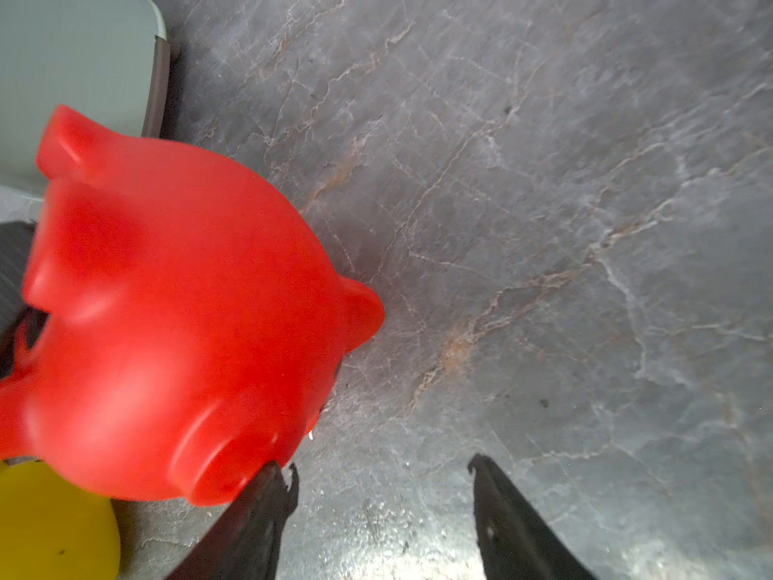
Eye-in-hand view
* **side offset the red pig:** Left by 0.047 metres.
